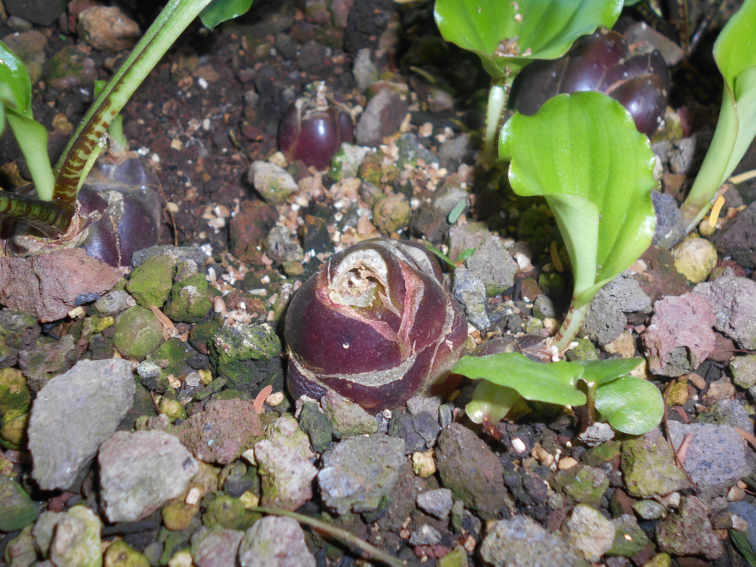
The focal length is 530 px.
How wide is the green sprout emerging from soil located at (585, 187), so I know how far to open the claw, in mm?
~23 mm
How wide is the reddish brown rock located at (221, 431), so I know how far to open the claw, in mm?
~13 mm
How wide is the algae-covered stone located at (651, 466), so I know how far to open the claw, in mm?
~11 mm
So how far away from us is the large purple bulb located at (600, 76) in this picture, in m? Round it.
~0.13 m
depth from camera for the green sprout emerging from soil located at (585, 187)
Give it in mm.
~91 mm
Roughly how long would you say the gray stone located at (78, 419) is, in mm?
~23 mm
